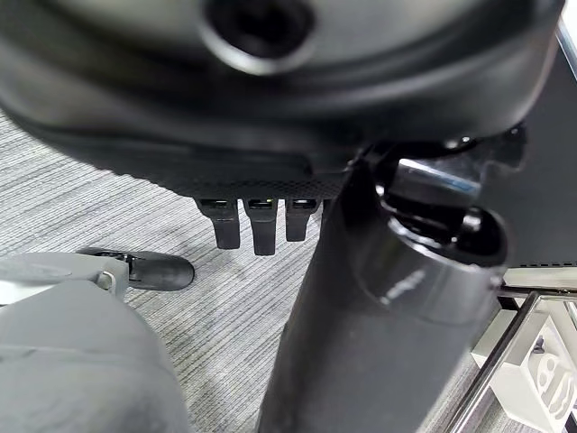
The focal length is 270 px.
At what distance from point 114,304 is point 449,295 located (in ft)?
0.739

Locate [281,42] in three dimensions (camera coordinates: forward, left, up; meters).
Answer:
(0.048, 0.003, 0.032)

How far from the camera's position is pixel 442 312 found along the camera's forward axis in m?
0.074

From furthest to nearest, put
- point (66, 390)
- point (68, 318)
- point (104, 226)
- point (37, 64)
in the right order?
point (104, 226)
point (68, 318)
point (66, 390)
point (37, 64)

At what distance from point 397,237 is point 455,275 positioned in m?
0.017

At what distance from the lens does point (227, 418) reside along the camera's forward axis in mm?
591

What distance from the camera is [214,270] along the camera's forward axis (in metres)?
0.593

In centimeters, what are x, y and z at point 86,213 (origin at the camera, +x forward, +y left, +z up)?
(51.4, 40.5, 2.6)

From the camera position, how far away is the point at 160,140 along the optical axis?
61 mm

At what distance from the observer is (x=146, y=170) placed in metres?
0.071

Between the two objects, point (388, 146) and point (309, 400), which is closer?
point (388, 146)

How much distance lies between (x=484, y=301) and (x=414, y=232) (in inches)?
1.05

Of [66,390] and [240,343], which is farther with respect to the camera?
[240,343]

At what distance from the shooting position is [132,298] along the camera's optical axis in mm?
536

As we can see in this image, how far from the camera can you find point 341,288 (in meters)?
0.089

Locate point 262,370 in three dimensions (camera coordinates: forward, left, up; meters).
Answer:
(0.626, 0.089, -0.327)

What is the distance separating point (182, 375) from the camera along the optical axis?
1.843 ft

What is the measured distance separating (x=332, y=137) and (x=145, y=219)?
583mm

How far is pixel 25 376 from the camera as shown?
12.3 cm

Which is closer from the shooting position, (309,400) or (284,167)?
(284,167)

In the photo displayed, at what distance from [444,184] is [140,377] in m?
0.164

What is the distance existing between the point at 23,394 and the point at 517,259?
953 mm

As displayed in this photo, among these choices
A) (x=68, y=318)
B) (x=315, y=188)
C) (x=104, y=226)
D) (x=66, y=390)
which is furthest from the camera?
(x=104, y=226)
